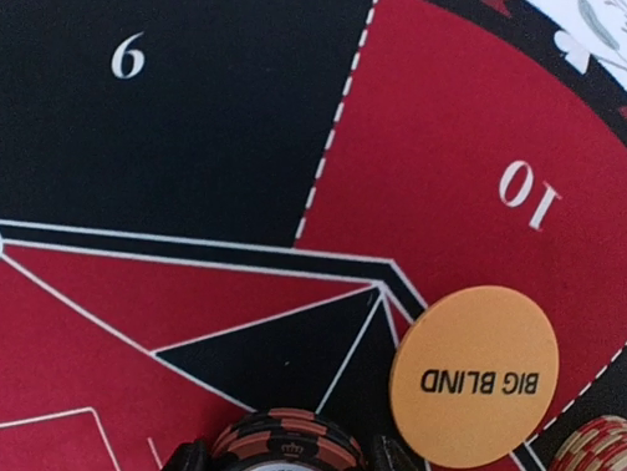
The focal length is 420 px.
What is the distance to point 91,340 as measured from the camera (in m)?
0.095

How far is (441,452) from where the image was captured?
9.8 centimetres

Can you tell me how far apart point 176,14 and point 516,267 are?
0.114 metres

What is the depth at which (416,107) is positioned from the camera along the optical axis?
105 millimetres

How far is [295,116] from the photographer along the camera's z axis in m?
0.102

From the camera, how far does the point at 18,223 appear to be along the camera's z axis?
95 mm

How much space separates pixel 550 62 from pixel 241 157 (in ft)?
0.318

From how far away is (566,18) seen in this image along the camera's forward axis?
0.113 m

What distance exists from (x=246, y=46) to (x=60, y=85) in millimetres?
53

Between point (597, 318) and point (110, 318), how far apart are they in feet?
0.445

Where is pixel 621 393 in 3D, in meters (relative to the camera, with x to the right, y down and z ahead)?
(0.099, 0.049, 0.105)

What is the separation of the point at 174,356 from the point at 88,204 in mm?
44

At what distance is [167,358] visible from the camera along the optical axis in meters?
0.096

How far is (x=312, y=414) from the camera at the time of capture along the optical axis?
0.090 m

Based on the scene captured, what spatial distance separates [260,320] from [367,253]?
3.0cm

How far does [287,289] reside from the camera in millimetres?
99

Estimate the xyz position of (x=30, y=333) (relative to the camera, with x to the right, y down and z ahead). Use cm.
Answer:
(-7.5, 2.6, 9.4)

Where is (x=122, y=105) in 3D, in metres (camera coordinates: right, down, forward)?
(-0.049, -0.034, 0.099)
